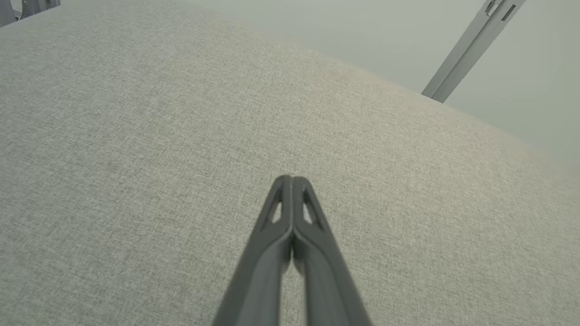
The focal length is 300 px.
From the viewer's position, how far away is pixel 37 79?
0.21 meters

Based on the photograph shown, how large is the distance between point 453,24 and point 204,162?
66.3cm

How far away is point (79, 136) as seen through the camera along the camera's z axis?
0.19m

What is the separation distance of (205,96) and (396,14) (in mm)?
547

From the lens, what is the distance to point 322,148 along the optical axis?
0.823 ft

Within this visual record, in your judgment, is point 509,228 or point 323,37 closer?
point 509,228

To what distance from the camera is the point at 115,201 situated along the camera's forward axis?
0.545ft

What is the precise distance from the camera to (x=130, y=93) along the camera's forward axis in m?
0.23

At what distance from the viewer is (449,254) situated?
0.708 ft

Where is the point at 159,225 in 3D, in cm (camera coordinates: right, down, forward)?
(-7.5, 3.6, 16.5)

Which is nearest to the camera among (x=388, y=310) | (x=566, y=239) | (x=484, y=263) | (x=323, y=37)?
(x=388, y=310)

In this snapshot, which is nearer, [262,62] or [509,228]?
[509,228]

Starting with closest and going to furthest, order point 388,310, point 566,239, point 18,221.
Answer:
point 18,221 < point 388,310 < point 566,239

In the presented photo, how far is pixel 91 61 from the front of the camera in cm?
24.1

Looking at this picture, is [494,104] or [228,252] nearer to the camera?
[228,252]

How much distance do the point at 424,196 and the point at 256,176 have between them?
0.476 ft

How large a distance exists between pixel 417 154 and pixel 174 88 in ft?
0.77

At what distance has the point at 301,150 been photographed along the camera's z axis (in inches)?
9.50

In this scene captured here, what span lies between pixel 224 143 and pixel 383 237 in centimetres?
13.5

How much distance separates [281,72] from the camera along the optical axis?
1.053 feet

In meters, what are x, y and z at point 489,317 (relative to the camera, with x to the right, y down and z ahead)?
(0.133, 0.103, 0.192)

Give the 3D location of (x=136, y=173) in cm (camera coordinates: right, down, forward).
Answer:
(-9.6, 0.7, 18.1)

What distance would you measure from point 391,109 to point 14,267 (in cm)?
34.2
